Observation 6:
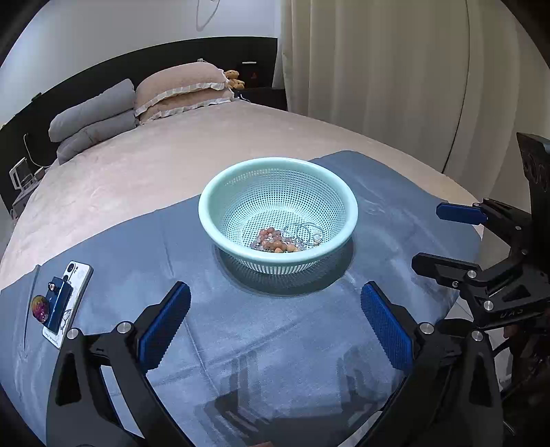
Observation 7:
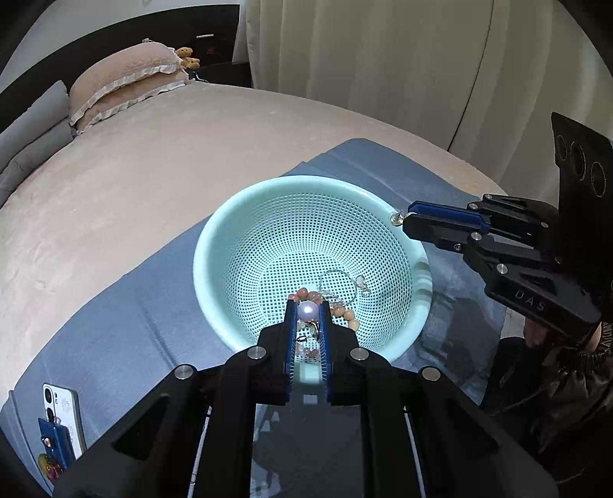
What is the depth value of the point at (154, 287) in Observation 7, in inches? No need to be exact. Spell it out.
Nine inches.

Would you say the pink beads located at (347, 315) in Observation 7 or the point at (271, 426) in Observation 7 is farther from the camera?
The pink beads located at (347, 315) in Observation 7.

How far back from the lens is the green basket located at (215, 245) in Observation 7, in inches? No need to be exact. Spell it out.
Eight inches.

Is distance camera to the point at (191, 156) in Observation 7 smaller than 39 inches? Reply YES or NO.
YES.

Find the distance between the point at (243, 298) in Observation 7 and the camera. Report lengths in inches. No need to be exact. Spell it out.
Nine inches.

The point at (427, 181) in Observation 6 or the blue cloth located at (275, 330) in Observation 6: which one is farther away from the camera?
The point at (427, 181) in Observation 6.

